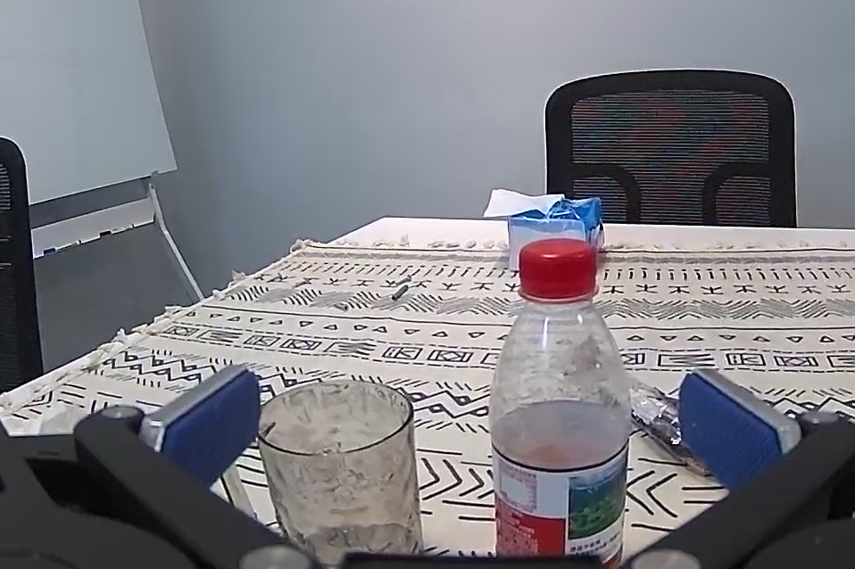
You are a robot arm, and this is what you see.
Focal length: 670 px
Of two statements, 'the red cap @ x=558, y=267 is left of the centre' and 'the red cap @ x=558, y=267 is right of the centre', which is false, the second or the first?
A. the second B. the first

B

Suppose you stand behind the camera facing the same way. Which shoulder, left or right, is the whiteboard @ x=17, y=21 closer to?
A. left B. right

A

